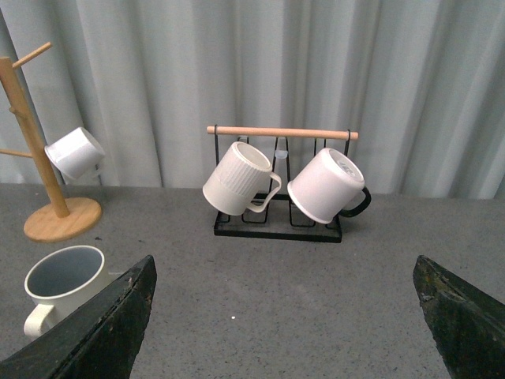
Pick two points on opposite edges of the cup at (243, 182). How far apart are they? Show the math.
Physical size ~ 11.6 cm
Edges: (223, 212), (263, 155)
Size in the image = sqrt((263 - 223)**2 + (212 - 155)**2) = 70 px
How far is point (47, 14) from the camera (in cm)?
53.9
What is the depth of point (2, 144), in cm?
66.1
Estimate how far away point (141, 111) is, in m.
0.618
